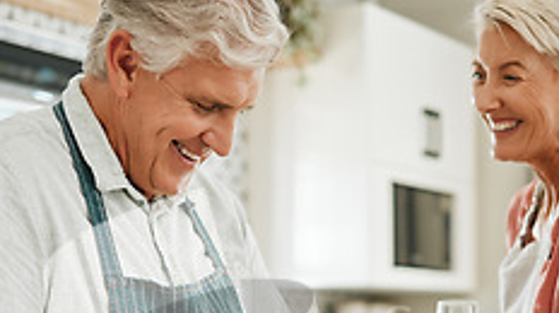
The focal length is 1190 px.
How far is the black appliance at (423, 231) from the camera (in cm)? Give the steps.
Opposite edges: (421, 187), (421, 269)
True size ≈ 32.4 cm
Apparent size = 269 - 187 = 82 px
Depth = focal length × true size / apparent size = 1190 × 32.4 / 82 = 470.2 cm
